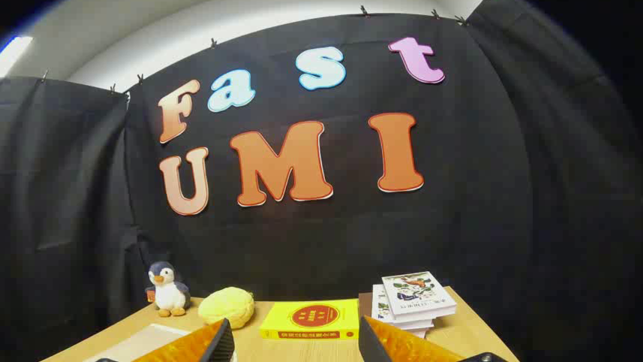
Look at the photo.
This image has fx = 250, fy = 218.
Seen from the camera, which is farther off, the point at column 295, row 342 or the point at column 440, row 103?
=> Looks like the point at column 440, row 103.
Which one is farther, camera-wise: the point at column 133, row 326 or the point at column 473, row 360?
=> The point at column 133, row 326 is further away.
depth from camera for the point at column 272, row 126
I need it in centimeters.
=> Depth: 88.9 cm.
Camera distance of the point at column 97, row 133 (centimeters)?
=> Its depth is about 85.8 cm.
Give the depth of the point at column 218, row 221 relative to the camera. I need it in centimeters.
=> 89.8 cm or so.
